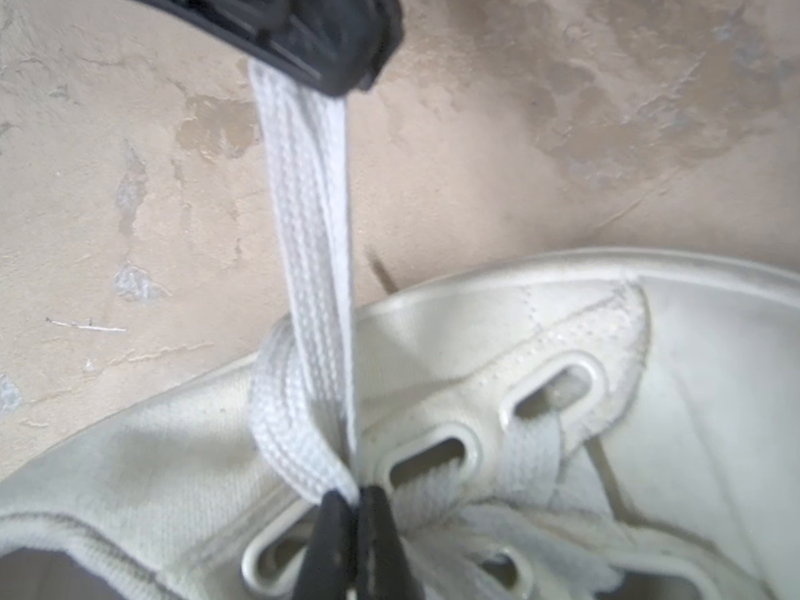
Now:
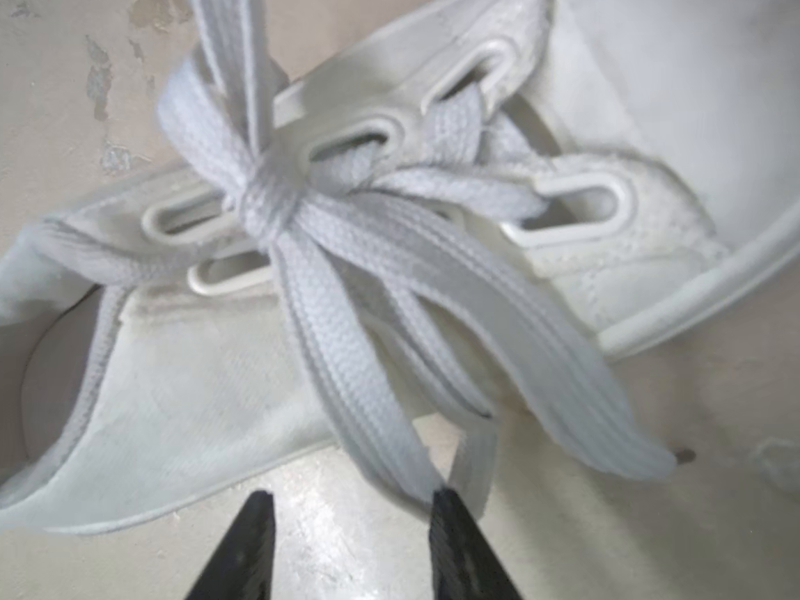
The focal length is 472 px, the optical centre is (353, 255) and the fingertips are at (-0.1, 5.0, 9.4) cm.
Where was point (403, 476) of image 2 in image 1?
out of view
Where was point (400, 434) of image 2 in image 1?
out of view
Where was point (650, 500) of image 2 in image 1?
out of view
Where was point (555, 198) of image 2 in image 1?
[630, 572]
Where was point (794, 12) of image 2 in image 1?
out of view
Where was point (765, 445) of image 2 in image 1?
out of view
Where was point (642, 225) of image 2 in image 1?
out of view
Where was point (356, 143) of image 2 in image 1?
[437, 460]
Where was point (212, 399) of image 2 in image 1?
out of view
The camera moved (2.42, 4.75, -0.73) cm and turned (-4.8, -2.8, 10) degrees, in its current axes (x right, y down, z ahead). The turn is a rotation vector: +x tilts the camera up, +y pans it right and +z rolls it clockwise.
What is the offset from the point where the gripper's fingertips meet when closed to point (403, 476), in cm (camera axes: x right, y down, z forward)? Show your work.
In image 1: out of view, so can't triangulate
Estimated depth ~ 9.5 cm
Right of the camera ~ 1.0 cm
Down from the camera ~ 4.2 cm
Offset = (right, down, depth) - fingertips = (1.0, 4.2, 9.5) - (-0.1, 5.0, 9.4) = (1.1, -0.8, 0.1) cm
Would closing now pinch that exact spot? yes
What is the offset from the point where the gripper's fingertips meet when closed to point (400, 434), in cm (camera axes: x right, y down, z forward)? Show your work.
In image 1: out of view, so can't triangulate
Estimated depth ~ 9.2 cm
Right of the camera ~ 0.9 cm
Down from the camera ~ 3.3 cm
Offset = (right, down, depth) - fingertips = (0.9, 3.3, 9.2) - (-0.1, 5.0, 9.4) = (1.0, -1.7, -0.2) cm
Would closing now pinch that exact spot? maybe
